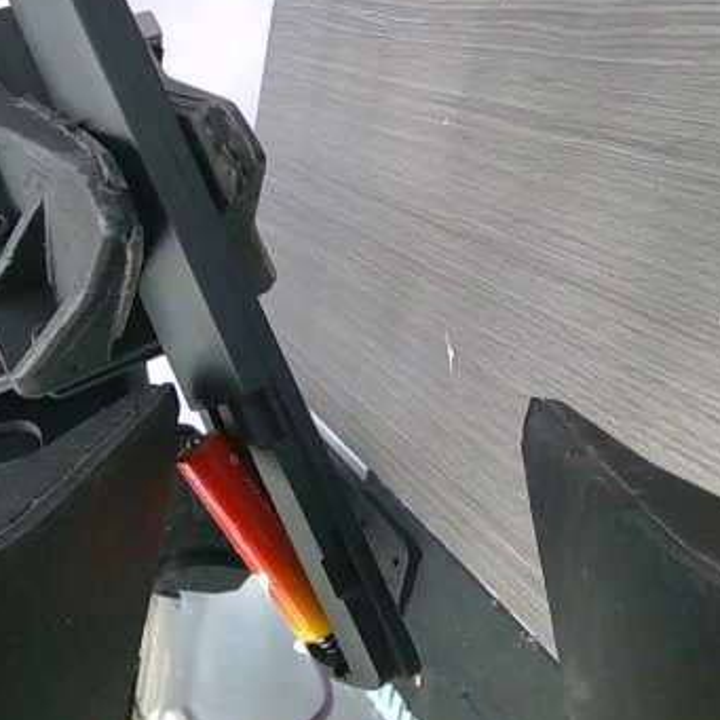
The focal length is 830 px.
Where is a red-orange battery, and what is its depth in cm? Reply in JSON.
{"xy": [252, 533], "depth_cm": 14.8}
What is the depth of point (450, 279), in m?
0.443
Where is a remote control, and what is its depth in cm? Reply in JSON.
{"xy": [161, 226], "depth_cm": 13.5}
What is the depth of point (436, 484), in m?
0.451
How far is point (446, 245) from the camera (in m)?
0.447
